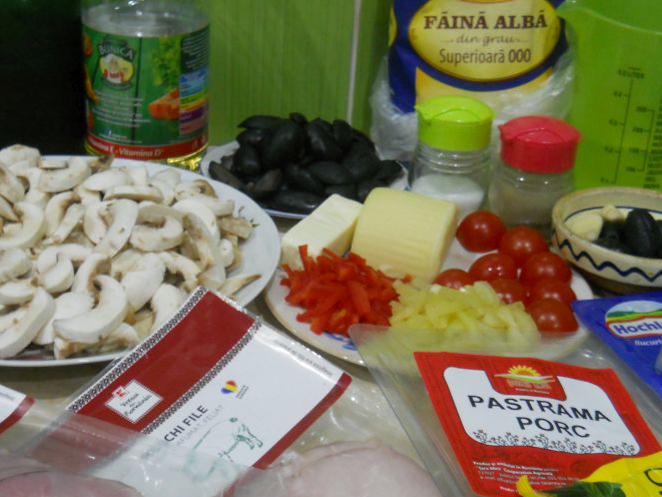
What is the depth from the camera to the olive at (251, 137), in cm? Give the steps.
Opposite edges: (237, 136), (264, 138)
Real size across the view ≈ 1.6 cm
Apparent size = √((264 − 237)² + (138 − 136)²) = 27 px
Focal length ≈ 1100 px
Depth = focal length × real size ÷ apparent size = 1100 × 1.6 ÷ 27 = 65.2 cm
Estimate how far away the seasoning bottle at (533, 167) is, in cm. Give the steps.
Opposite edges: (544, 116), (525, 226)
Real size across the view ≈ 7.1 cm
Apparent size = √((544 − 525)² + (226 − 116)²) = 112 px
Depth = focal length × real size ÷ apparent size = 1100 × 7.1 ÷ 112 = 69.7 cm
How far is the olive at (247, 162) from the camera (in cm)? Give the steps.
Opposite edges: (245, 145), (245, 178)
Real size across the view ≈ 2.0 cm
Apparent size = 178 − 145 = 33 px
Depth = focal length × real size ÷ apparent size = 1100 × 2.0 ÷ 33 = 66.7 cm
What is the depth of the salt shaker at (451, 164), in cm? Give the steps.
Opposite edges: (472, 97), (460, 218)
Real size across the view ≈ 7.8 cm
Apparent size = √((472 − 460)² + (218 − 97)²) = 122 px
Depth = focal length × real size ÷ apparent size = 1100 × 7.8 ÷ 122 = 70.3 cm
